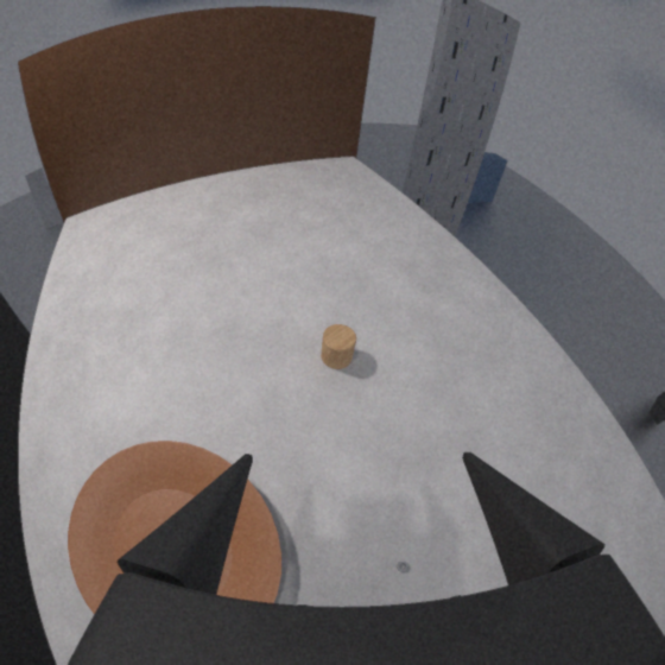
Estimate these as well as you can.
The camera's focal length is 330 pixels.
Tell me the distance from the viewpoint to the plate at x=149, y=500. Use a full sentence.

The distance between the lens and the plate at x=149, y=500 is 10.1 in.

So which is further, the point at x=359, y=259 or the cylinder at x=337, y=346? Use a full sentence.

Between the point at x=359, y=259 and the cylinder at x=337, y=346, the object deeper in the scene is the point at x=359, y=259.

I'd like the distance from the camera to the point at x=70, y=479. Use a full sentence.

The z-distance from the camera to the point at x=70, y=479 is 10.0 in.

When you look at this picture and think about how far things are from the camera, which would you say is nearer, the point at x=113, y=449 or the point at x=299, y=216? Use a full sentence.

Between the point at x=113, y=449 and the point at x=299, y=216, the one more in the foreground is the point at x=113, y=449.

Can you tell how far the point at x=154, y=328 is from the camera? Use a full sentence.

The distance from the camera to the point at x=154, y=328 is 15.6 in.

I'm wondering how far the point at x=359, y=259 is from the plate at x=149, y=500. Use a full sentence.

Measured point to point, the plate at x=149, y=500 and the point at x=359, y=259 are 17.7 in apart.

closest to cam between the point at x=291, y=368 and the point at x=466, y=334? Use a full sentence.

For the point at x=291, y=368 versus the point at x=466, y=334, closer to the camera is the point at x=291, y=368.

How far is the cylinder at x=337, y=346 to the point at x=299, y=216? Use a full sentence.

Taking depth into account, the cylinder at x=337, y=346 and the point at x=299, y=216 are 13.5 in apart.

